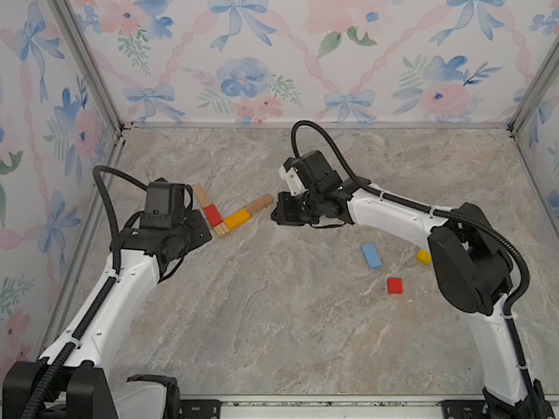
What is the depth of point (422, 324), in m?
0.88
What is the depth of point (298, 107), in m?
1.23
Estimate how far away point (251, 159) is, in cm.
115.8
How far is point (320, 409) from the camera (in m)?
0.78
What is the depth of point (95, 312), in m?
0.47
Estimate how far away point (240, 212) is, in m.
1.04
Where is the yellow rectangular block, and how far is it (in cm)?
(238, 218), 102.7 cm
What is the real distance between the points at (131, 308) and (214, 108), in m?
0.79
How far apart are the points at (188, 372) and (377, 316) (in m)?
0.40
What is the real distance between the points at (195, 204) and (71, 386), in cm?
66.9
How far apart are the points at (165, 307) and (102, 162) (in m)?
0.53
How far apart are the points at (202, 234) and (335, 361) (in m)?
0.37
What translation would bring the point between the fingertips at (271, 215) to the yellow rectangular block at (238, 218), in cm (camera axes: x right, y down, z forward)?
-8.5, 1.4, 6.7
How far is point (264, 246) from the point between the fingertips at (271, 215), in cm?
8.2
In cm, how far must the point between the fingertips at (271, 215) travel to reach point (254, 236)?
8.2
